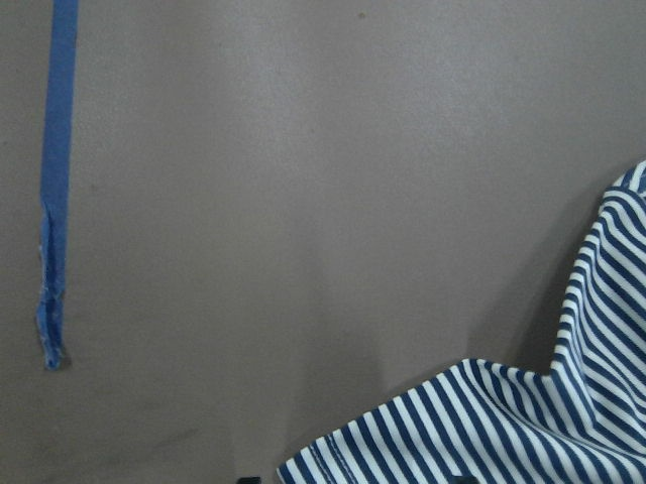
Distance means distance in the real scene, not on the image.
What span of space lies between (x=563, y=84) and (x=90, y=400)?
0.761ft

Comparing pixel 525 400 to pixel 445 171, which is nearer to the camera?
pixel 525 400

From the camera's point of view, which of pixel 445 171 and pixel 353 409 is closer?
pixel 353 409

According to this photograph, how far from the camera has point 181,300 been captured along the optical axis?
17.3 centimetres

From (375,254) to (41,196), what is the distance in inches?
5.02

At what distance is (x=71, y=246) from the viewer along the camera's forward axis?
0.172 m

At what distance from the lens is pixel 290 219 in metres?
0.184

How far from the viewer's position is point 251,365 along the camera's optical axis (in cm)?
17.2

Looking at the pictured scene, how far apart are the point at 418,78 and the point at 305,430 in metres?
0.150

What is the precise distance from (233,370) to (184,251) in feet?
0.157

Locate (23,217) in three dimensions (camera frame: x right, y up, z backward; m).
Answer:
(-0.110, 0.010, -0.172)

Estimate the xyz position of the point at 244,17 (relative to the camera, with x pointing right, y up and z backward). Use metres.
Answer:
(-0.033, 0.095, -0.197)

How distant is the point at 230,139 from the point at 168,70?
3.8 centimetres

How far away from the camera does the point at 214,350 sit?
17.1 centimetres

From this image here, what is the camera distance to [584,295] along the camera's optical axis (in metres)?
0.180

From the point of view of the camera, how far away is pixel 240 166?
18.5 centimetres

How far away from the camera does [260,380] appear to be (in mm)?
171

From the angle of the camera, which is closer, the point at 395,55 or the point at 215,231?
the point at 215,231

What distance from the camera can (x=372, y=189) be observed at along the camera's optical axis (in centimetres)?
19.0

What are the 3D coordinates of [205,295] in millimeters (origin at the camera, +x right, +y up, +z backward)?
(-44, -19, -174)

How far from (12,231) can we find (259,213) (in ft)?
0.294
